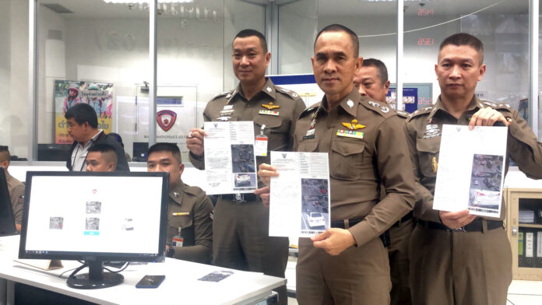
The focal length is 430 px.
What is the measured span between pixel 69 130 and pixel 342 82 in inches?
104

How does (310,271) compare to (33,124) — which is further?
(33,124)

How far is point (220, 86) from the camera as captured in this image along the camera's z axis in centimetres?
593

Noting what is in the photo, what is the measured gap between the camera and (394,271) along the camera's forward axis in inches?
95.6

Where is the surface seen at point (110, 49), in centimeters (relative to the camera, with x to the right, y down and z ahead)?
(-208, -133, 561)

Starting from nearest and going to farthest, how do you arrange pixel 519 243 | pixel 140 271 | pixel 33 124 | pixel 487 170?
1. pixel 487 170
2. pixel 140 271
3. pixel 519 243
4. pixel 33 124

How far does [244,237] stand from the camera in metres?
2.26

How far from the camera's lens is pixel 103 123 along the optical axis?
5.44 m

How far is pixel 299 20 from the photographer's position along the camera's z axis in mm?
5871

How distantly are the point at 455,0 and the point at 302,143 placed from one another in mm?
4077

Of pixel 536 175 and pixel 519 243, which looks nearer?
pixel 536 175

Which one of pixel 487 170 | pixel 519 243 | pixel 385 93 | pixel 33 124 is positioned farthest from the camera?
pixel 33 124

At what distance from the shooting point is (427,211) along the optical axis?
1764 millimetres

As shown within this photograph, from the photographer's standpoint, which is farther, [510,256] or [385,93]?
[385,93]

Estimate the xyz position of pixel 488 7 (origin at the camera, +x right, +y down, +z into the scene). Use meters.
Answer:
(2.42, -1.61, 4.82)

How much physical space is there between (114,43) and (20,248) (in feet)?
14.4

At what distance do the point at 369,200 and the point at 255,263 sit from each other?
87 centimetres

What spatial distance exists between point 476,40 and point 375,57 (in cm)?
401

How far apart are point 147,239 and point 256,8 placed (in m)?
4.96

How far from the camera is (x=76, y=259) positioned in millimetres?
1723

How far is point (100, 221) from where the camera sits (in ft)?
5.63

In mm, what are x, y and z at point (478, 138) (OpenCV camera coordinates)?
(755, -52, 1578)

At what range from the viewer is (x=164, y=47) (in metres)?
5.52
